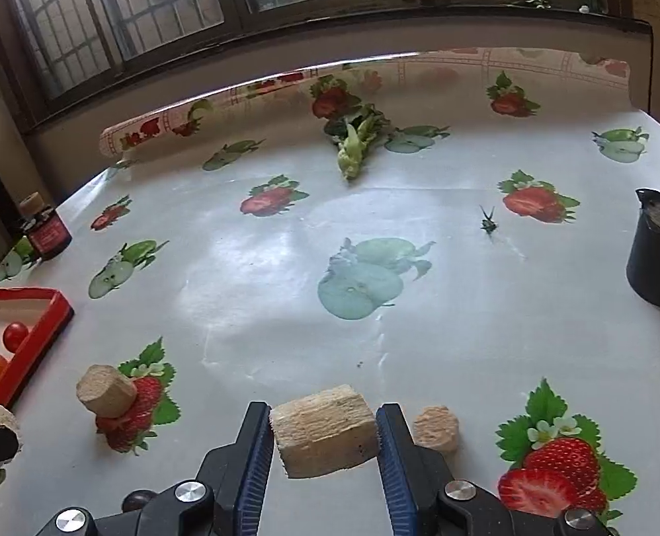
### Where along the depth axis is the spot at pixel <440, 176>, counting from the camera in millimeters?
The camera is 396 millimeters from the spot at pixel <440, 176>.

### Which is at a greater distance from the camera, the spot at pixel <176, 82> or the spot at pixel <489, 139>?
The spot at pixel <176, 82> is deeper.

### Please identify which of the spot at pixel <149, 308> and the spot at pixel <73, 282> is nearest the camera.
It looks like the spot at pixel <149, 308> is nearer.

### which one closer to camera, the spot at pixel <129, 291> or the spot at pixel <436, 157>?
Closer: the spot at pixel <129, 291>

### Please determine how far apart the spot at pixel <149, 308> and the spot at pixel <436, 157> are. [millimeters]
Close to 333 millimeters.

